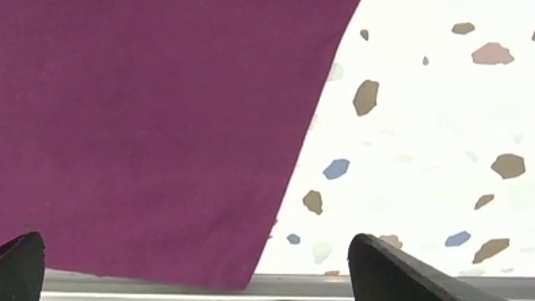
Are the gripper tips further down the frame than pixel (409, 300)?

no

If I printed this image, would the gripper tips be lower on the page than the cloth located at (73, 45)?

yes

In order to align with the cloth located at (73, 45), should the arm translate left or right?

left

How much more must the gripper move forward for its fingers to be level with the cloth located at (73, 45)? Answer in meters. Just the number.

0.128

